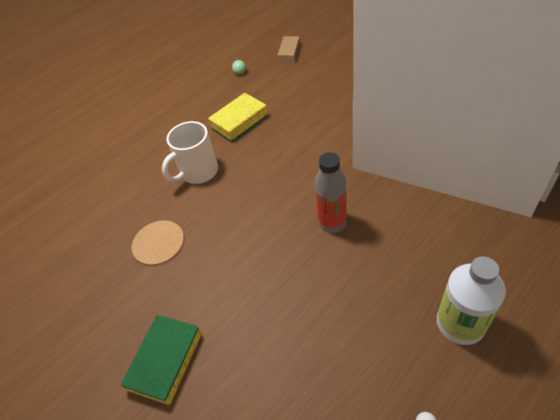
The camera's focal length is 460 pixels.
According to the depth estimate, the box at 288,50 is 1.073 m from the camera.
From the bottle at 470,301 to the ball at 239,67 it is 0.733 m.
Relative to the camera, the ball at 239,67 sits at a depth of 1.047 m.
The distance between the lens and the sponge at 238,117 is 0.928 m.
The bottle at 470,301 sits 0.547 m from the camera.
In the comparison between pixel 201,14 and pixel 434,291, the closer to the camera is pixel 434,291.
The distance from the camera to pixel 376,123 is 0.742 m.
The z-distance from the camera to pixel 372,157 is 0.805 m.
